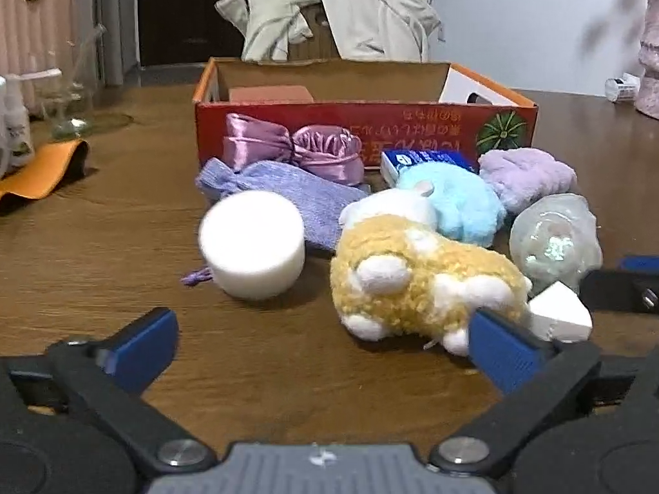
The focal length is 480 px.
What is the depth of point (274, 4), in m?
1.21
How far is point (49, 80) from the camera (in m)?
0.53
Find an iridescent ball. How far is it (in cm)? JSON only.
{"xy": [556, 244], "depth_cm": 25.4}
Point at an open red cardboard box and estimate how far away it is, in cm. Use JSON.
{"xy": [366, 131], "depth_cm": 42.0}
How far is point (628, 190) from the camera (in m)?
0.44
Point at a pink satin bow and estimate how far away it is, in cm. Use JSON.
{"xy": [295, 147], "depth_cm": 38.8}
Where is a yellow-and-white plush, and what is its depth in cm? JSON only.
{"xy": [424, 279], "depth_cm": 21.8}
